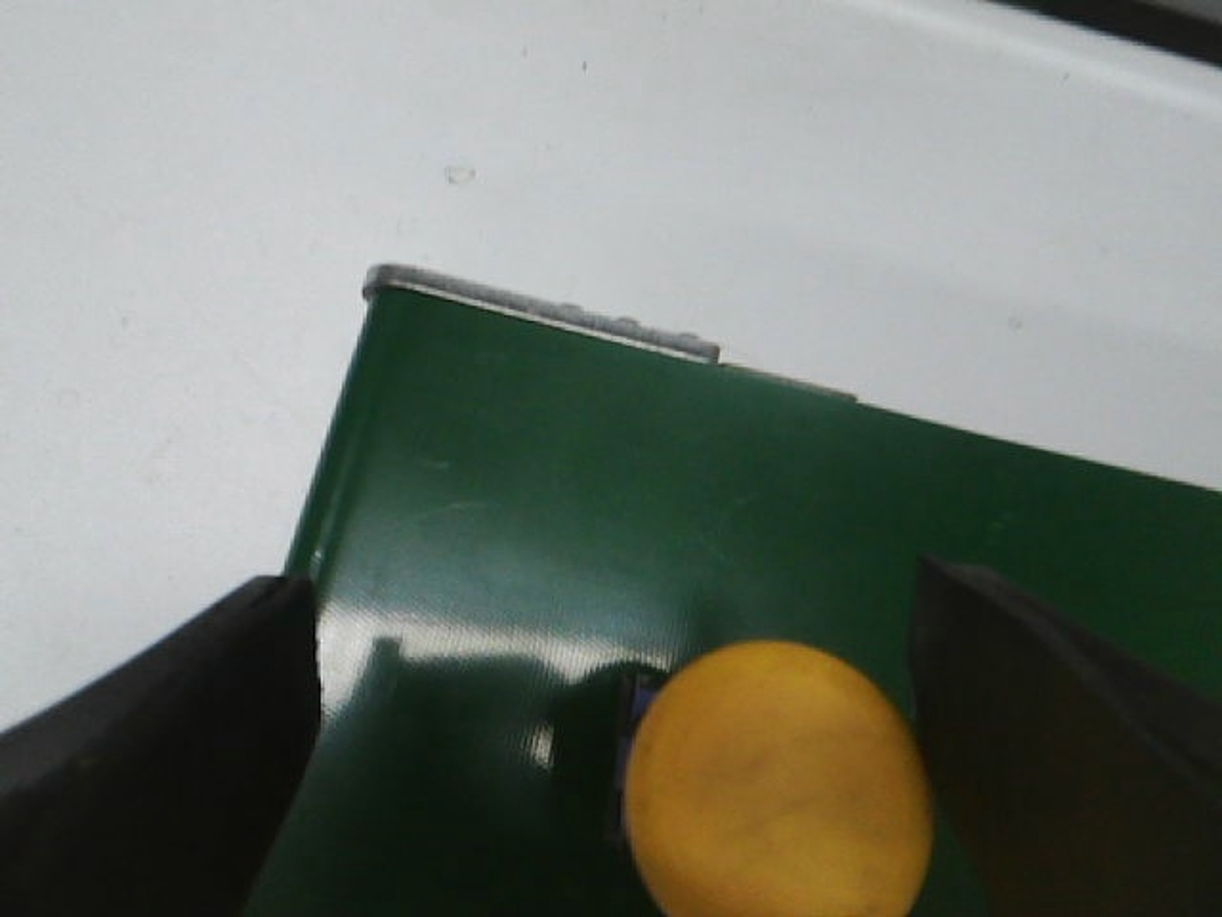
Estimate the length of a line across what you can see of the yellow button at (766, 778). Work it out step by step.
Physical size ≈ 3.4 cm
Edge pixels: (623, 778), (927, 778)
Size in pixels = 927 - 623 = 304 px
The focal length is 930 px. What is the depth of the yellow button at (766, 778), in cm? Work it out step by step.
Distance = focal length × physical size / size in pixels = 930 × 3.4 / 304 = 10.4 cm
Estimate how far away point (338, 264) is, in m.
0.278
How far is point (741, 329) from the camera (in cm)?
28.5
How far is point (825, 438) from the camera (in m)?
0.206
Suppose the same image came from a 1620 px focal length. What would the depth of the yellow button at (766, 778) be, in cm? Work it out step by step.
Distance = focal length × physical size / size in pixels = 1620 × 3.4 / 304 = 18.1 cm
